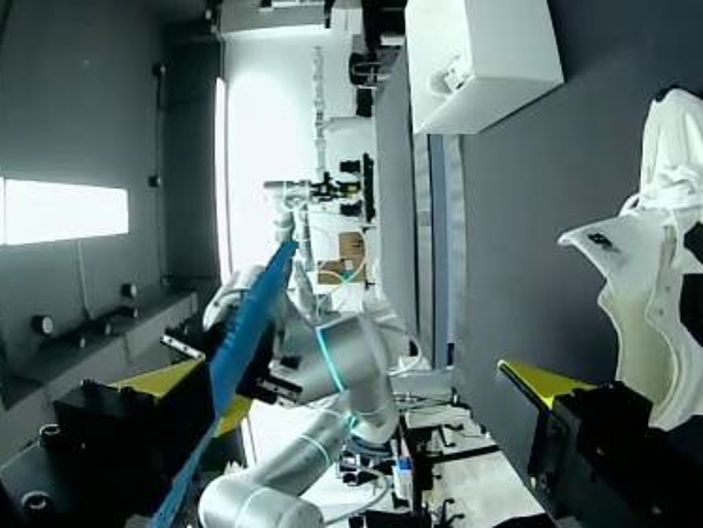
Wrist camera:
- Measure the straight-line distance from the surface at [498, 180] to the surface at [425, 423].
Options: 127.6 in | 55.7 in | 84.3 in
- 84.3 in
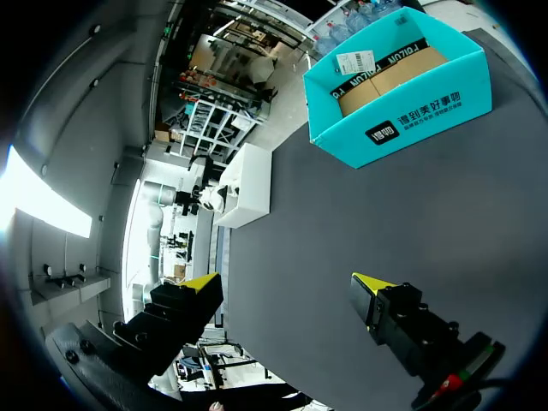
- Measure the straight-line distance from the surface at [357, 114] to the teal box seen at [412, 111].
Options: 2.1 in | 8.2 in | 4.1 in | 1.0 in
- 4.1 in
